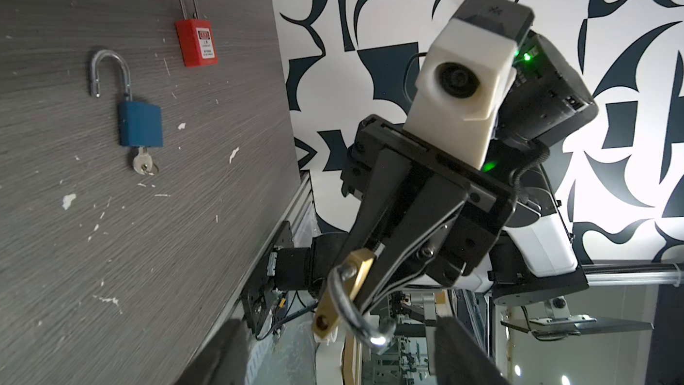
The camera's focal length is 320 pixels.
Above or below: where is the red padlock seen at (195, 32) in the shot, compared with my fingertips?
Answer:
above
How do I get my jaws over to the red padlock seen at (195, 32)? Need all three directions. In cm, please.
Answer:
14.7 to the left, 3.9 up and 30.5 forward
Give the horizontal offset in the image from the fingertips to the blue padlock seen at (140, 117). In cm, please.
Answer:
16.1 to the left
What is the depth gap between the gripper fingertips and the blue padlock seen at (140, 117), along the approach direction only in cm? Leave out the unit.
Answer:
19.5
